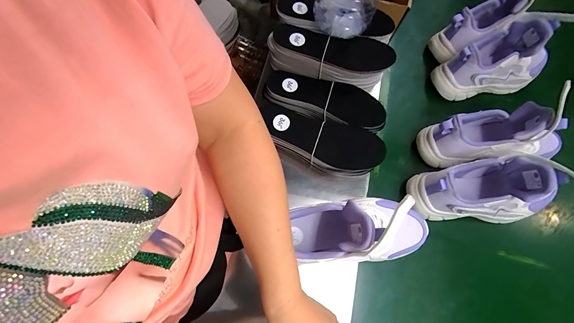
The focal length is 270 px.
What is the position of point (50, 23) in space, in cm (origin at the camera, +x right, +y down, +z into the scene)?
(-10.8, -6.3, 12.5)

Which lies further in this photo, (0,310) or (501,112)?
(501,112)

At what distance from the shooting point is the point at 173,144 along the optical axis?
7.42 inches

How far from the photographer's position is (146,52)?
0.531ft

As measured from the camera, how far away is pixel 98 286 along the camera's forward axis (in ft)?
0.561

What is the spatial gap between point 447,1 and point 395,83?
1.236 ft

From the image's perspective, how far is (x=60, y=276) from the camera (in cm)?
15.5

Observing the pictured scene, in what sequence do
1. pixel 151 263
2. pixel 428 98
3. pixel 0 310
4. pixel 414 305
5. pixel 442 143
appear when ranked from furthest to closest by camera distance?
pixel 428 98
pixel 442 143
pixel 414 305
pixel 151 263
pixel 0 310

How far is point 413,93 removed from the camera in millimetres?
569

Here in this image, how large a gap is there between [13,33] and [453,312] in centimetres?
59.4

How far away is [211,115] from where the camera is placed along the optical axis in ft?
0.838

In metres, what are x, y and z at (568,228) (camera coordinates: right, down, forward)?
(0.626, 0.150, 0.608)

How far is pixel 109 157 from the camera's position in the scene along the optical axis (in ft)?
0.497

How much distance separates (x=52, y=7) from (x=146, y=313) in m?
0.216

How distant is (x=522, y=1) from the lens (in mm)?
515

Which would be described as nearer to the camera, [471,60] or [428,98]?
[471,60]

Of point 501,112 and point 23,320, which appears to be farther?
point 501,112

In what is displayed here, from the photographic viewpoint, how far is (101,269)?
16.9 centimetres

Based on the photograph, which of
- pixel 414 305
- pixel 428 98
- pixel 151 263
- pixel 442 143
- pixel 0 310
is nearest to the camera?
pixel 0 310

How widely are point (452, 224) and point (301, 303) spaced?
14.39 inches

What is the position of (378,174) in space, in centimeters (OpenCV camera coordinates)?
(17.2, 2.4, 51.5)

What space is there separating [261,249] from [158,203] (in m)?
0.115

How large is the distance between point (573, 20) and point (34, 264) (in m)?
0.738
